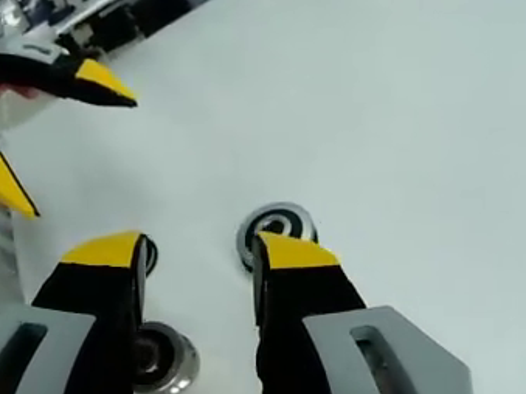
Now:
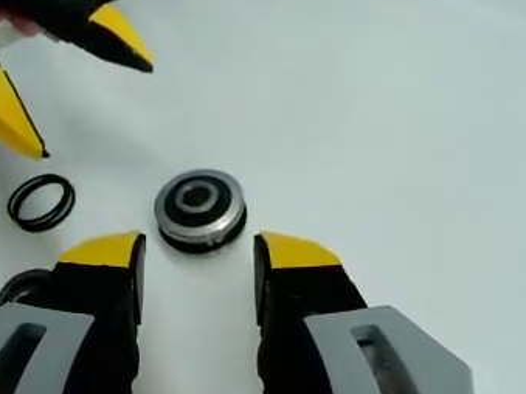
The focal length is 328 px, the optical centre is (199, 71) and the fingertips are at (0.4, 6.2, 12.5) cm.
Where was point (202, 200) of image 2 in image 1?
[279, 230]
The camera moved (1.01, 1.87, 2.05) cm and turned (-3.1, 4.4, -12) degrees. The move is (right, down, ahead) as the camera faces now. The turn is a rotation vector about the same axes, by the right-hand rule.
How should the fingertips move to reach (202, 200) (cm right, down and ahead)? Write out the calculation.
Same point in image 1: (279, 230)
Lens distortion: too large to triangulate
Depth ~ 14.2 cm
Right of the camera ~ 0.1 cm
Down from the camera ~ 5.9 cm
From the fingertips = (right, down, depth) - fingertips = (0.1, 5.9, 14.2) - (0.4, 6.2, 12.5) = (-0.3, -0.3, 1.7) cm
If I closed now, would that point be between the fingertips? no
